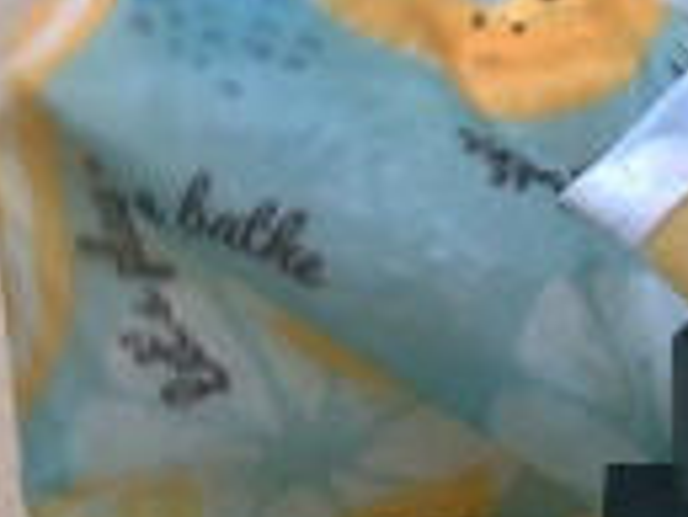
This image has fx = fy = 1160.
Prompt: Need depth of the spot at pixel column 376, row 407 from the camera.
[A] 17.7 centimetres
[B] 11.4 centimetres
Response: [B]

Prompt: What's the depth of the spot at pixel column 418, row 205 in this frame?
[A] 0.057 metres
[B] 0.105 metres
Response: [B]

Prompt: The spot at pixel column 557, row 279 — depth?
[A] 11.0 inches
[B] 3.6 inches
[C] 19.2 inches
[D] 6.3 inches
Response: [B]

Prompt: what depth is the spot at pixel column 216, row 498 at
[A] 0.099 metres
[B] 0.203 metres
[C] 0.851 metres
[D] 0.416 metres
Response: [A]

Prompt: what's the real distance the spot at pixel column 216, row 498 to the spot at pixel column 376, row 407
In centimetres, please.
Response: 2.1 centimetres

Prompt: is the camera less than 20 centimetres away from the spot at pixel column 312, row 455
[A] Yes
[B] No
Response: [A]

